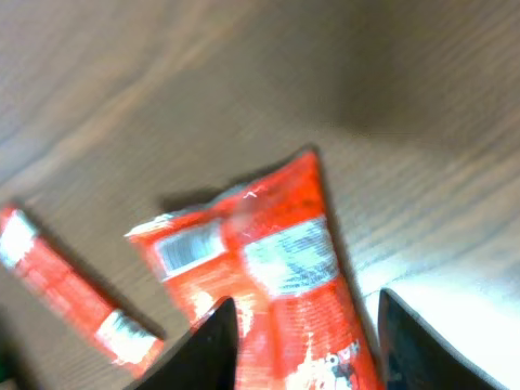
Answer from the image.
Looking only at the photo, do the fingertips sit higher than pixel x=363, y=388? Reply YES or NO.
YES
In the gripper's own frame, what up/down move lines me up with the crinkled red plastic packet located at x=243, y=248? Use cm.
down by 2.5 centimeters
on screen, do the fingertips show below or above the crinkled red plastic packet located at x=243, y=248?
below
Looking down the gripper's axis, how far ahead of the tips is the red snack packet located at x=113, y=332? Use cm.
~9.8 centimeters
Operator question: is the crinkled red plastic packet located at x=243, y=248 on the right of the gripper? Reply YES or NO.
NO
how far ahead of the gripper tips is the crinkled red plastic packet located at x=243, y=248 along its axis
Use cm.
~7.4 centimeters
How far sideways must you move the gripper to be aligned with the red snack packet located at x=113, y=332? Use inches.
left by 4.8 inches
